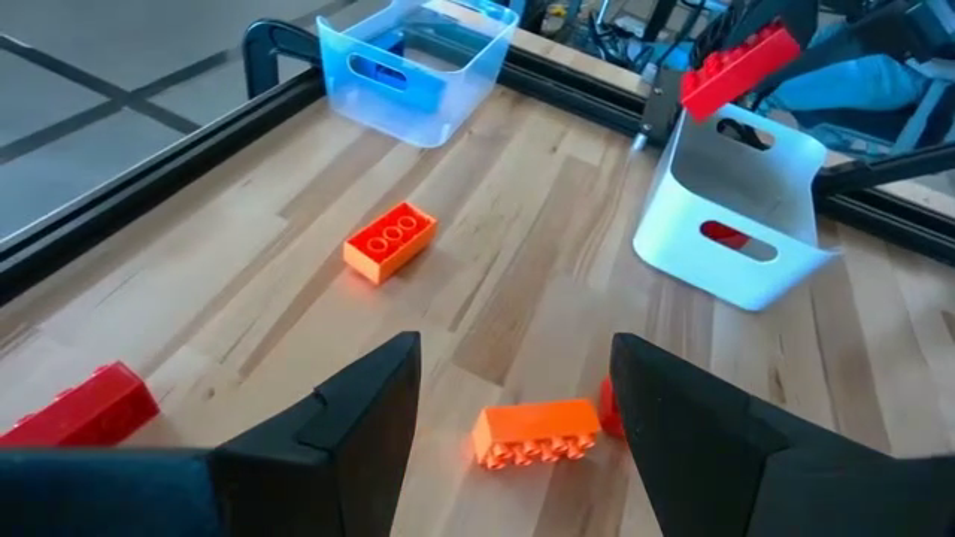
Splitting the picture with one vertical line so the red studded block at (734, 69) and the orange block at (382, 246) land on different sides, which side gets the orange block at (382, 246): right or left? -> Left
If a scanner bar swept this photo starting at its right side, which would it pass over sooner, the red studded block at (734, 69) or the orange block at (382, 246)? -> The red studded block
